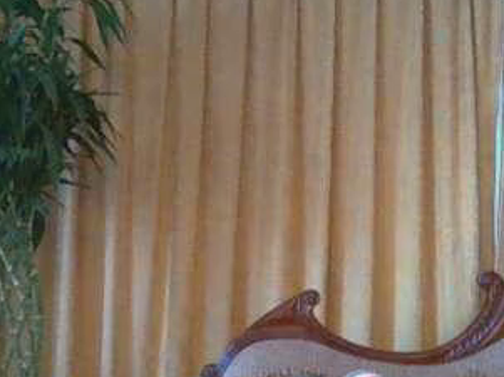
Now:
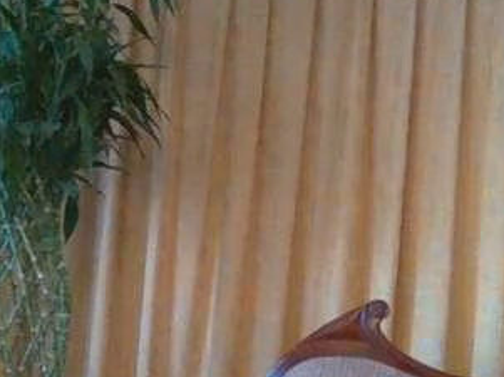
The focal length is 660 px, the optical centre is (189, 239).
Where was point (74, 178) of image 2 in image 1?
[41, 194]
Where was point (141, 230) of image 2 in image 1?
[99, 236]
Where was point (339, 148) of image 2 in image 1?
[272, 157]
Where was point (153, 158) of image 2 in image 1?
[108, 172]
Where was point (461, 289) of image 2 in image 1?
[382, 276]
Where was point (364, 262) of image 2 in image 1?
[298, 256]
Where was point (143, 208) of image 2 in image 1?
[100, 217]
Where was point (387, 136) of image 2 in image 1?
[314, 145]
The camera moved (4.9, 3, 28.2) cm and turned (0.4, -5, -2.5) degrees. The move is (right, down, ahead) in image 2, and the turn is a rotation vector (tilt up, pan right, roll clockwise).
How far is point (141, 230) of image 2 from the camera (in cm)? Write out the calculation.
Same point in image 1: (99, 236)
Lens distortion: small
Without the rotation = (99, 236) rotated by (-0.4, 5, 2.5) degrees = (157, 238)
Parallax in x = 157 - 141 = 16 px
Pixels from centre = 157 - 189 = -32 px
Depth = (focal length * move right - pixels from centre * move ahead) / parallax = (660 * 4.9 - (-32) * 28.2) / 16 = (3234 - (-902.4)) / 16 = 4136.4 / 16 = 258.5 cm
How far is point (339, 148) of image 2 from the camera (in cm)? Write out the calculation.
Same point in image 1: (272, 157)
Lens distortion: small
Without the rotation = (272, 157) rotated by (-0.4, 5, 2.5) degrees = (335, 165)
Parallax in y = 165 - 148 = 17 px
Pixels from centre = 165 - 239 = -74 px
Depth = (focal length * move down - pixels from centre * move ahead) / parallax = (660 * 3 - (-74) * 28.2) / 17 = (1980 - (-2086.8)) / 17 = 4066.8 / 17 = 239.2 cm
